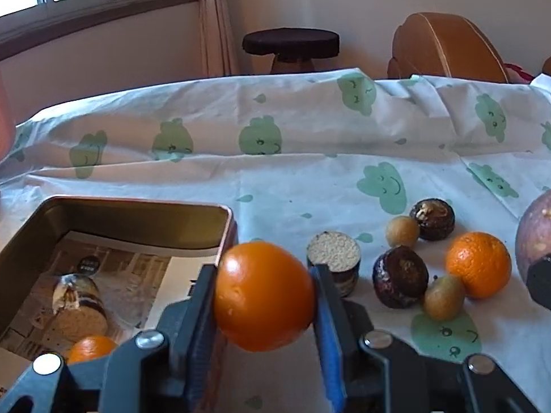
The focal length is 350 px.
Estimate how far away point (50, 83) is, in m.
1.107
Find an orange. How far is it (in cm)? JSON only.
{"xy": [265, 296], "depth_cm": 9.7}
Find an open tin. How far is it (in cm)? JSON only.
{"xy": [139, 203], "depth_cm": 21.8}
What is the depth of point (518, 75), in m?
1.205
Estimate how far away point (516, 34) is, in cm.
182.6
